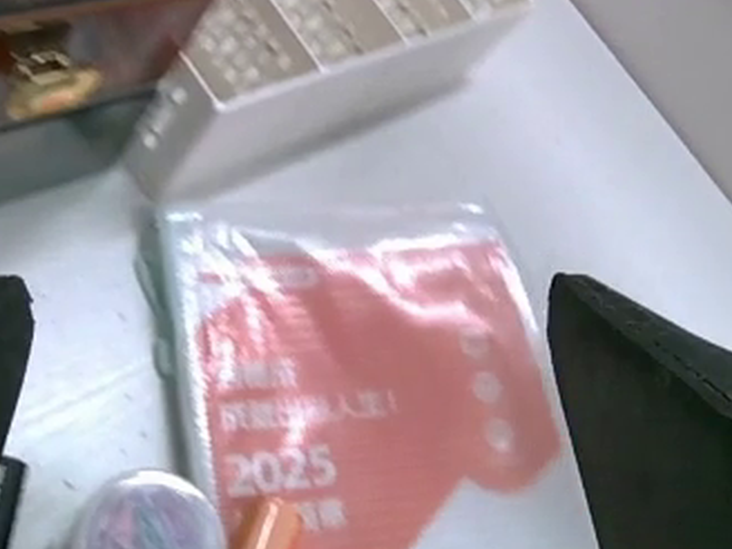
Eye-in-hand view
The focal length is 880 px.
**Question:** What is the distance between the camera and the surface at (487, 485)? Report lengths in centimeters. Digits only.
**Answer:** 49.0

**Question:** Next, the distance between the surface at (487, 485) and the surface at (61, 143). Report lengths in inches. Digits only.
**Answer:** 11.3

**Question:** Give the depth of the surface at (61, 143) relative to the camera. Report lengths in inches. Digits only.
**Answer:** 16.2

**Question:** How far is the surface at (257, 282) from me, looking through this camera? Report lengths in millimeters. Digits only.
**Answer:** 478

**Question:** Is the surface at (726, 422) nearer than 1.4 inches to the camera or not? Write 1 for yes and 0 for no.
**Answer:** 0

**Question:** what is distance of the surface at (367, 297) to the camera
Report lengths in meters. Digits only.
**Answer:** 0.505

